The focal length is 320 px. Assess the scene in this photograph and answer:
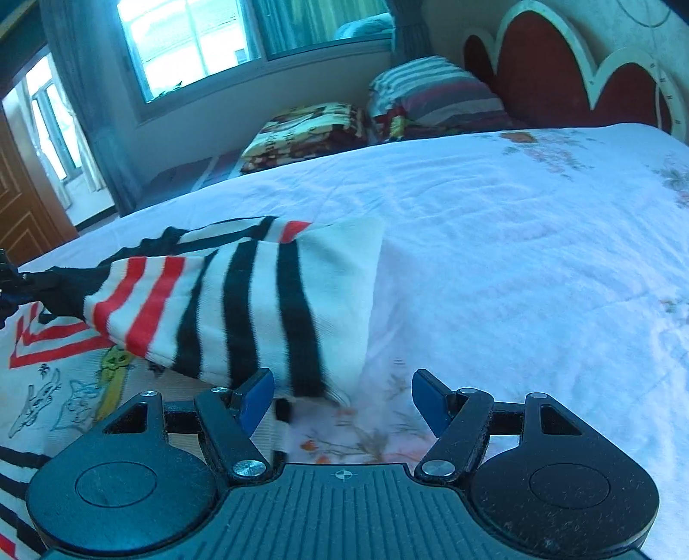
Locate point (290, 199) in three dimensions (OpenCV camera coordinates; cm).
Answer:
(-6.1, -11.8, 36.9)

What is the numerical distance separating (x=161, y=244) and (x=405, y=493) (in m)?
0.391

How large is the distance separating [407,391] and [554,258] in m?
0.166

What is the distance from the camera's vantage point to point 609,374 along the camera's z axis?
0.141m

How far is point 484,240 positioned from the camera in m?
0.250

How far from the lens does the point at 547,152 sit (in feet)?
1.171

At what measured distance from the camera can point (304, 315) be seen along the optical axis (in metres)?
0.180

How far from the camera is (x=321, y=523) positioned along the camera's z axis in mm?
43

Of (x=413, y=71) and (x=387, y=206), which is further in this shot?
(x=413, y=71)

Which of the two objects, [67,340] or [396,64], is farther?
[396,64]

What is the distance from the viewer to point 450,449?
6.3 centimetres

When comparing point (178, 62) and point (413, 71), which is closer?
point (413, 71)

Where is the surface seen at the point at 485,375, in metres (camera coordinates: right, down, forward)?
(0.082, 0.044, 0.168)

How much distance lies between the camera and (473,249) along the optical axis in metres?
0.246

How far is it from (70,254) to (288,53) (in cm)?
161.4

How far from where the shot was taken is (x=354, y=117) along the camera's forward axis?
1.214 m

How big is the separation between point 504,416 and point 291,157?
1247 mm

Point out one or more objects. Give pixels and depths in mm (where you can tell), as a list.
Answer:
- wooden door [21,202]
- cuff [64,284]
- striped sleeve [258,301]
- striped pillow [435,94]: 1019 mm
- red scalloped headboard [547,73]: 812 mm
- patterned folded blanket [305,129]: 1119 mm
